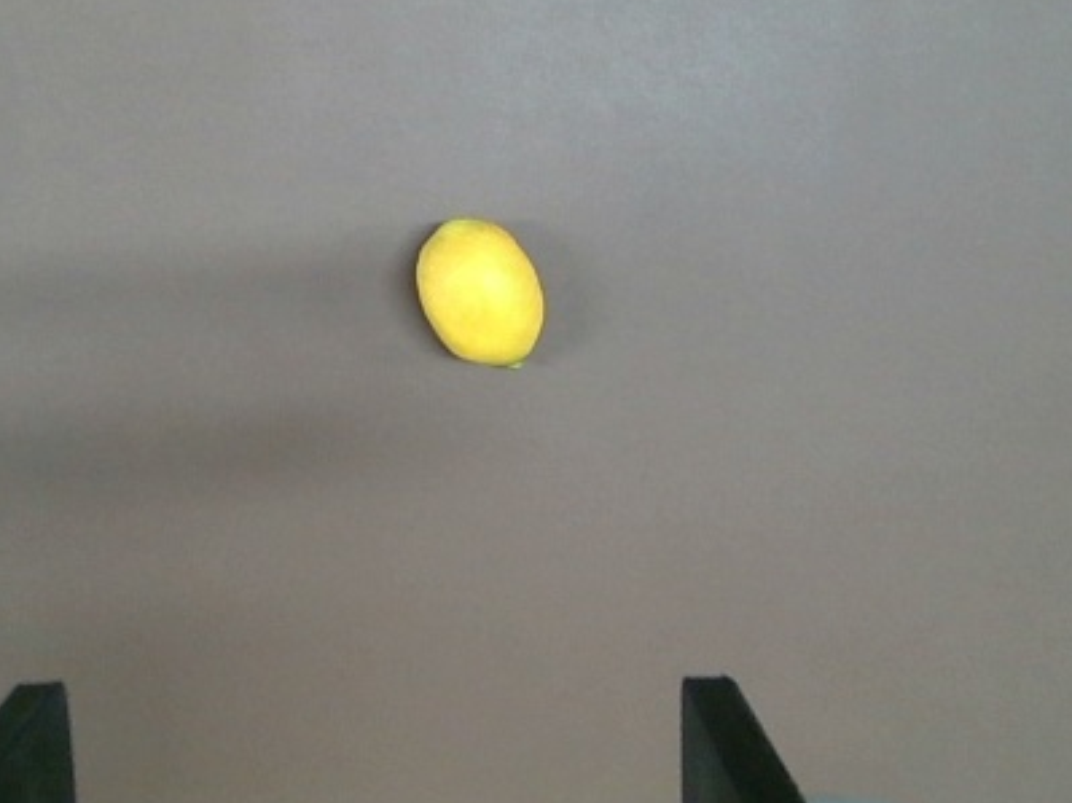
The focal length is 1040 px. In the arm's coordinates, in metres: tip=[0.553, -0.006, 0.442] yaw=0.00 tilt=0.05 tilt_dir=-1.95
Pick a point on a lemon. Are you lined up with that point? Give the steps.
Lemon: at (479, 291)
Going straight down, the gripper lands at: (432, 305)
Offset right in the picture ≈ 0.026 m
Offset up in the picture ≈ 0.009 m
Picture right, in the arm's axes = (cos(yaw), sin(yaw)) = (cos(0.00), sin(0.00)) = (1.000, 0.000)
Picture up, in the arm's axes = (-sin(yaw), cos(yaw)) = (0.000, 1.000)
Move = offset right × picture right + offset up × picture up = 0.026 × (1.000, 0.000) + 0.009 × (0.000, 1.000) = (0.026, 0.009) m
Goal = tip + move = (0.553, -0.006) + (0.026, 0.009) = (0.579, 0.003) m
Length of the move = √(0.026² + 0.009²) = 0.028 m
Lined up (within 0.02 m)? 0.028 ≥ 0.02, so no
